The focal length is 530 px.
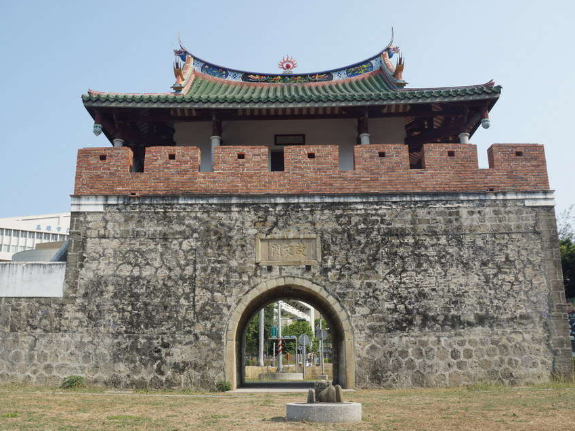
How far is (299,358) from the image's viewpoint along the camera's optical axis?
3798cm

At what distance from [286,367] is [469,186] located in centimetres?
2085

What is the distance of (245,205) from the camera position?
1003cm

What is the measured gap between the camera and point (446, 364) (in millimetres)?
9491

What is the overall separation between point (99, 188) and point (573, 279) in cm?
2226

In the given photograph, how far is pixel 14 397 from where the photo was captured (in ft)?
26.0

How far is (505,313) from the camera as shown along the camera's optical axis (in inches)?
381

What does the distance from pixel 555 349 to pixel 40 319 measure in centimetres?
928

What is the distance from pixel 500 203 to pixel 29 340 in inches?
359

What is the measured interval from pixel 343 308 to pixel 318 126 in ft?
15.0

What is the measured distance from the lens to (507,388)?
9.06 m

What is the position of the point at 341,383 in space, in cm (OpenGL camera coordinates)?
(101, -320, -1007)

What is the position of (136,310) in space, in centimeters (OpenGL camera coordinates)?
(-276, -175, -956)

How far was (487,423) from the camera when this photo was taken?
5.95 m

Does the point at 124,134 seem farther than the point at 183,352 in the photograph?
Yes

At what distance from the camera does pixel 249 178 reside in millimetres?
10169

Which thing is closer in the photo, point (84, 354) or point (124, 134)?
point (84, 354)

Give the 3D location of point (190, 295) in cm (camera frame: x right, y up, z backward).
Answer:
(-178, -147, -963)

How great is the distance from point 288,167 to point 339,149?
2.38 metres

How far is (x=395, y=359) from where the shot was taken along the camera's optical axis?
9.49 metres
